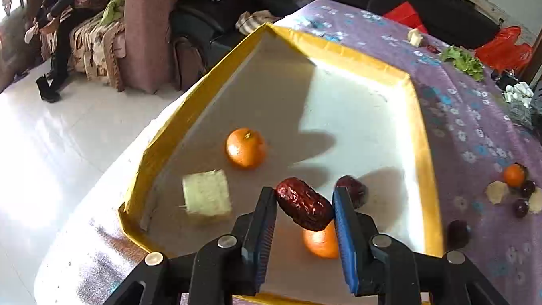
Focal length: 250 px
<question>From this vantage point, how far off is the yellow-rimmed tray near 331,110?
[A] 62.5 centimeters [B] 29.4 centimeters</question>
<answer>[B] 29.4 centimeters</answer>
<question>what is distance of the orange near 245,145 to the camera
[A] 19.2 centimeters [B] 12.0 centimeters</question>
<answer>[A] 19.2 centimeters</answer>
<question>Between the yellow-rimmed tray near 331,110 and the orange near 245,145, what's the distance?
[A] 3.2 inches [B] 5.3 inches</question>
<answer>[B] 5.3 inches</answer>
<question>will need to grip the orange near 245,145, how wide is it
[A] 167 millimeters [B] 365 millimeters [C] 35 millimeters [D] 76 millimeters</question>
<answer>[C] 35 millimeters</answer>
